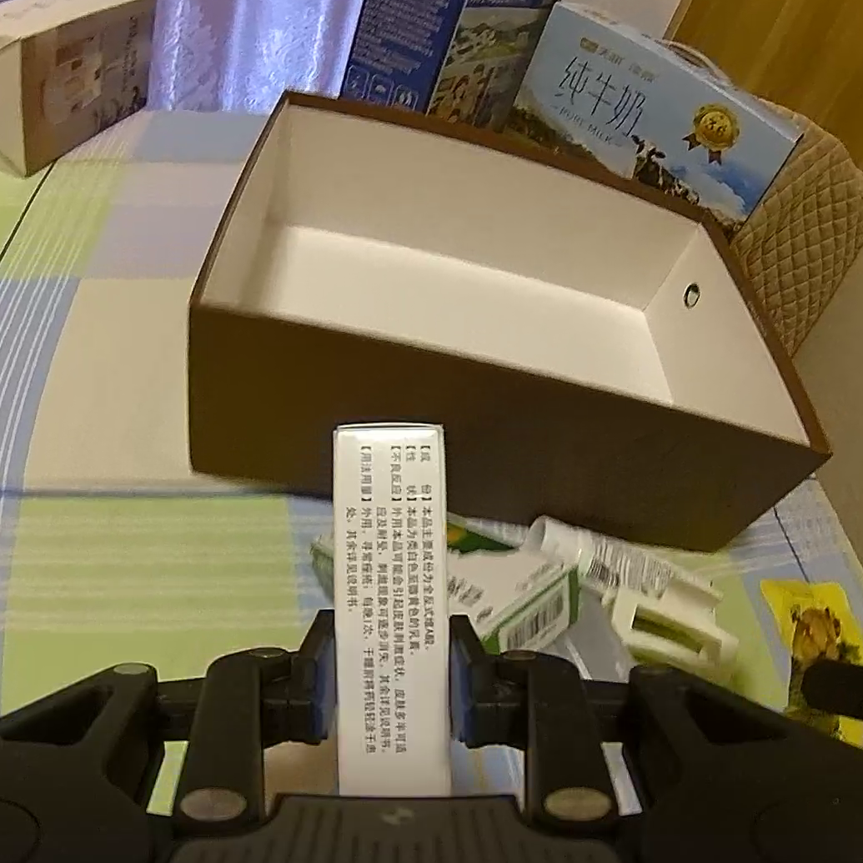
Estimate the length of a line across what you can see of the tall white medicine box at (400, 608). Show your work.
Real size ≈ 2.4 cm
Opposite edges: (335, 610), (447, 608)
Size in pixels = sqrt((447 - 335)^2 + (610 - 608)^2) = 112 px
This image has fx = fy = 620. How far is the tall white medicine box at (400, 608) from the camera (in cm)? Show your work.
Depth = focal length * real size / size in pixels = 620 * 2.4 / 112 = 13.3 cm
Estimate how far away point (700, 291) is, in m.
0.435
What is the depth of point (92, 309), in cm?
36.5
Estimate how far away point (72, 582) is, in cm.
27.0
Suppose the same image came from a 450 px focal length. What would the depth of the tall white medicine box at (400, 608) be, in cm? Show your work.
Depth = focal length * real size / size in pixels = 450 * 2.4 / 112 = 9.6 cm
